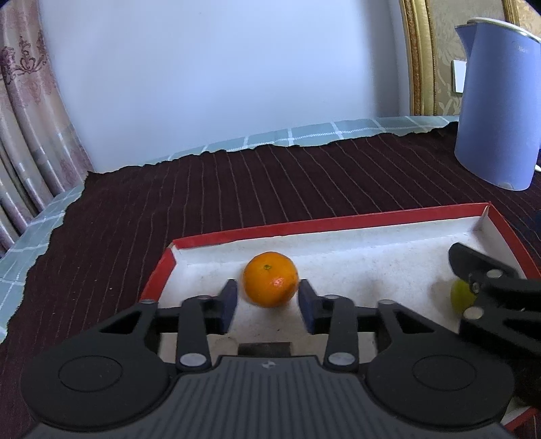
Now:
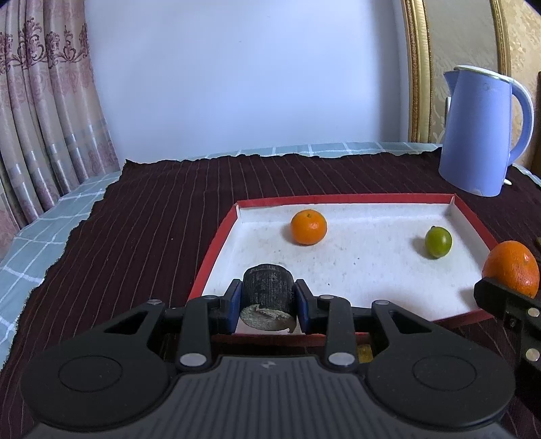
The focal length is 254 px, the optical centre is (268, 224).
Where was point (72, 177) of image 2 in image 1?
[44, 194]
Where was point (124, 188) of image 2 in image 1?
[80, 210]
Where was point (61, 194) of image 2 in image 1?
[35, 215]
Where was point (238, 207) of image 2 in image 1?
[176, 248]
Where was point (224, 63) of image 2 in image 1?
[186, 44]
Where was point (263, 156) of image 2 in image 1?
[230, 151]
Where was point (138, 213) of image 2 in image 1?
[86, 246]
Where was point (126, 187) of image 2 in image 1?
[82, 208]
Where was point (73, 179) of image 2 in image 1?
[46, 195]
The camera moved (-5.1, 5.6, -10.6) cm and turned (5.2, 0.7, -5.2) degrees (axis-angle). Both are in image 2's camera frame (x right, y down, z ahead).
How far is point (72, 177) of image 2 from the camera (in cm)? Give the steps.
In image 1: (44, 194)
Lens distortion: too large to triangulate
Depth by eye: about 74.8 cm
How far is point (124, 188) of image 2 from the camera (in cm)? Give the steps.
In image 1: (80, 210)
Lens distortion: too large to triangulate
Depth by eye: about 51.7 cm
